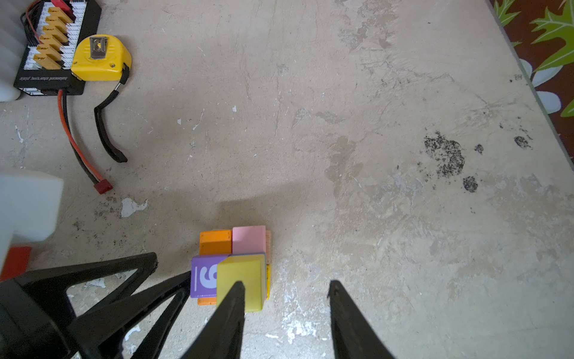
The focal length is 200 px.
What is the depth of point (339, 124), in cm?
26.2
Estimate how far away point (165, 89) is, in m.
0.27
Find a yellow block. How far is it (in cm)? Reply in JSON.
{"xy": [244, 268], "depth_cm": 13.6}
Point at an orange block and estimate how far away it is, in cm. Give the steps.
Location: (214, 240)
Edges: (199, 243), (231, 242)
Span in the image = √((231 - 199)² + (243 - 242)²) = 32 px
Physical span ≈ 2.9 cm
Distance from the camera = focal length · physical span / span in the image = 200 · 2.9 / 32 = 18.1 cm
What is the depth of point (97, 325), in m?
0.10
